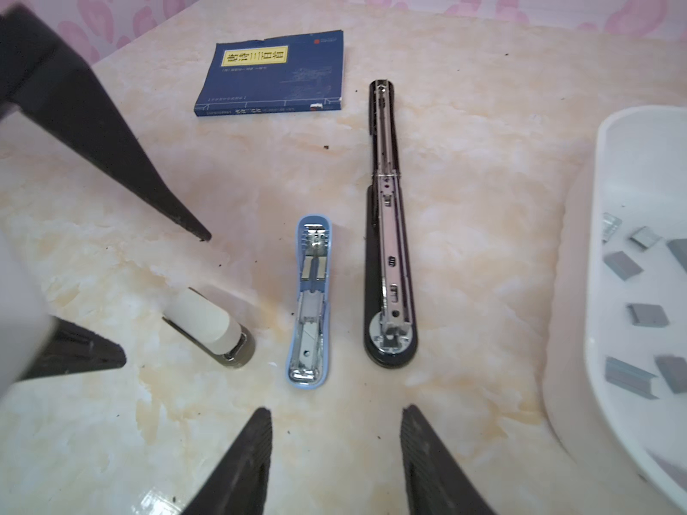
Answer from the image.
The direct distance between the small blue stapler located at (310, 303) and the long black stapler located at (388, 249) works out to 67 millimetres.
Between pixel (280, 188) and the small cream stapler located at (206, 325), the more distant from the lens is pixel (280, 188).
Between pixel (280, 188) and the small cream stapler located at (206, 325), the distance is 154 millimetres.
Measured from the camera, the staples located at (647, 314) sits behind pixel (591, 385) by 72 millimetres.
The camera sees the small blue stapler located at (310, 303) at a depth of 205 millimetres.
